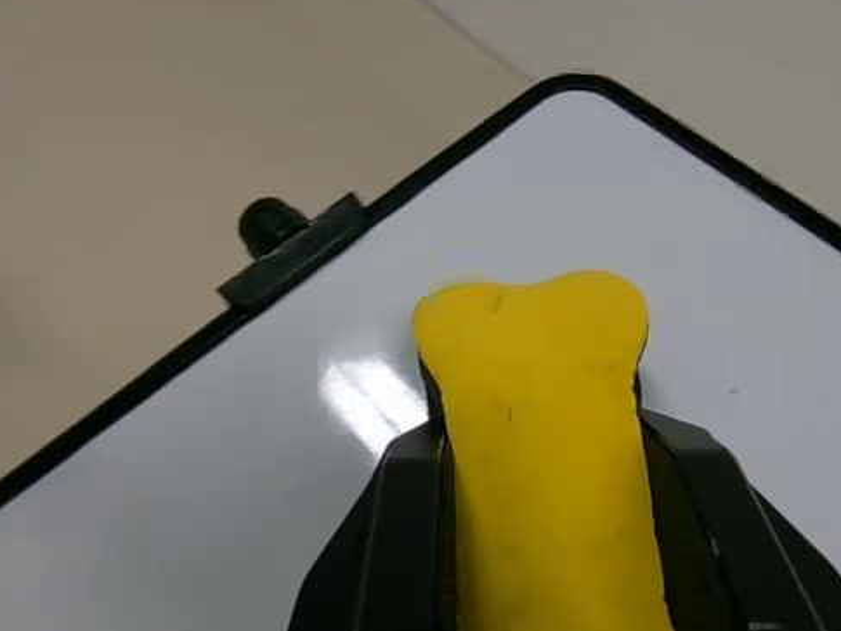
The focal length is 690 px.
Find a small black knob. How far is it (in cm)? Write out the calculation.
Location: (269, 222)
Endpoints: (243, 240), (291, 206)
Apparent size = sqrt((291 - 243)**2 + (240 - 206)**2) = 59 px
Physical size ~ 1.2 cm
Depth = focal length * physical size / apparent size = 690 * 1.2 / 59 = 14.0 cm
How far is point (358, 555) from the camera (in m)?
0.071
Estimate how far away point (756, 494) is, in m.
0.080
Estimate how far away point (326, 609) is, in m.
0.065
